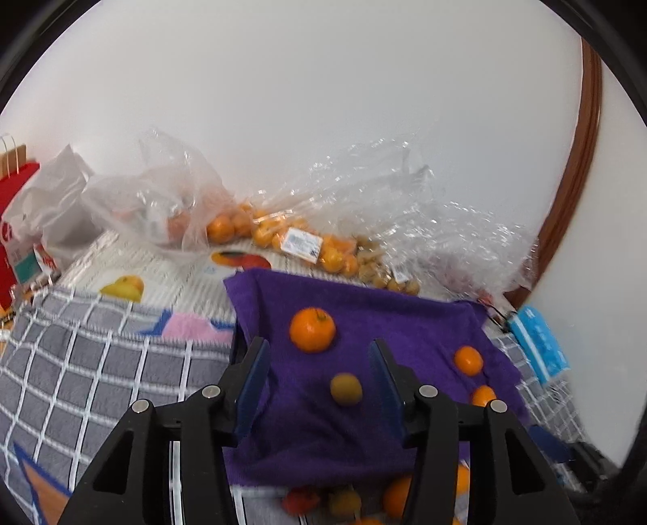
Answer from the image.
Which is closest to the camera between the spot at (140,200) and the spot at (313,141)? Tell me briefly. It's the spot at (140,200).
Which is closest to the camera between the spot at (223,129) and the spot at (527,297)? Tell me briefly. It's the spot at (223,129).
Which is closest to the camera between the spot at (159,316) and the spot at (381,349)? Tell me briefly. It's the spot at (381,349).
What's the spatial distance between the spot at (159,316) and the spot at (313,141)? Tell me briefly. Looks like 33.4 centimeters.
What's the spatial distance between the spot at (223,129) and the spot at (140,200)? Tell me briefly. About 21.5 centimeters.
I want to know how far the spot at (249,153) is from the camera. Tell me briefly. The spot at (249,153) sits about 35.6 centimeters away.
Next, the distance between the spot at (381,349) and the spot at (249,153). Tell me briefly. Around 37.6 centimeters, point to point.
